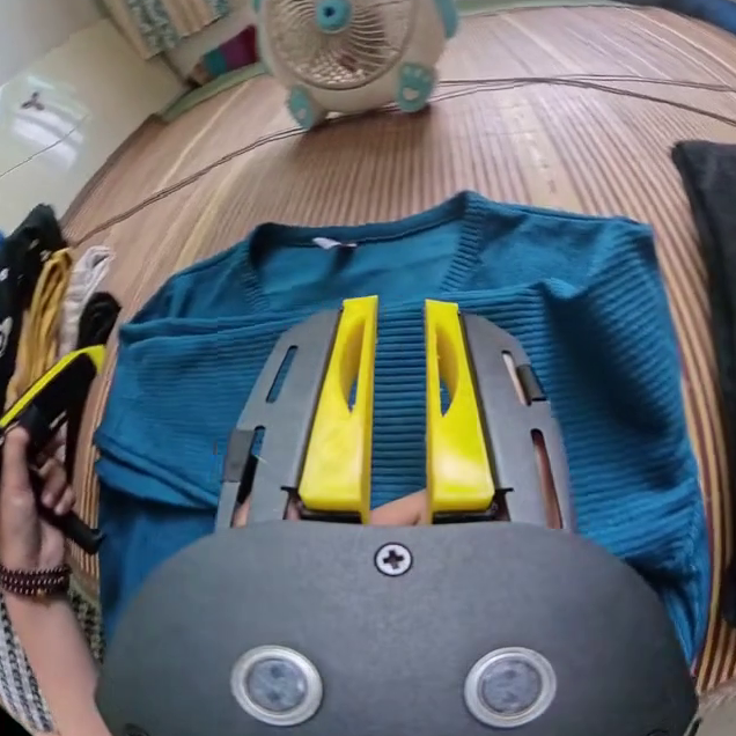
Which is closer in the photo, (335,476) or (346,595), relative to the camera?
(346,595)

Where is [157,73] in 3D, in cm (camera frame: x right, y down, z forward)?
(-106.4, -129.1, 92.7)

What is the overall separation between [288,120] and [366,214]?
37.3cm

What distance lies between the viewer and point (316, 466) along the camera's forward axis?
71 millimetres

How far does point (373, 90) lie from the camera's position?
34.5 centimetres

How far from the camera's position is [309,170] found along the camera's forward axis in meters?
0.373

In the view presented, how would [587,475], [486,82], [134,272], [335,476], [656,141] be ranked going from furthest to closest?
1. [134,272]
2. [486,82]
3. [656,141]
4. [587,475]
5. [335,476]

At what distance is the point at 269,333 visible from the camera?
262mm

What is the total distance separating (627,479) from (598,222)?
191 millimetres

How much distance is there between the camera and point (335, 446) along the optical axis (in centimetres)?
7.5

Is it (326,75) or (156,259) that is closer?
(326,75)

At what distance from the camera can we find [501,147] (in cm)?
27.3

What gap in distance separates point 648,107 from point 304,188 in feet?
1.531

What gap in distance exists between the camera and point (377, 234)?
0.282m

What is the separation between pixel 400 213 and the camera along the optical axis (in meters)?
0.286

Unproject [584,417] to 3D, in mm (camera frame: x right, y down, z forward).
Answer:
(118, 31, 153)

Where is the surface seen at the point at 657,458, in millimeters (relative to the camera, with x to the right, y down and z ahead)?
(150, 57, 126)

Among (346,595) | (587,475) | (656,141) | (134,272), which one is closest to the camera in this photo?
(346,595)

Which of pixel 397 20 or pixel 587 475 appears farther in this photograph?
pixel 397 20

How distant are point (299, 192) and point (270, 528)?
15.55 inches

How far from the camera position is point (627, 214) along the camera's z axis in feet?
0.633

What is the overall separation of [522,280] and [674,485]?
0.560 feet

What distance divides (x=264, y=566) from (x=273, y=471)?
23mm
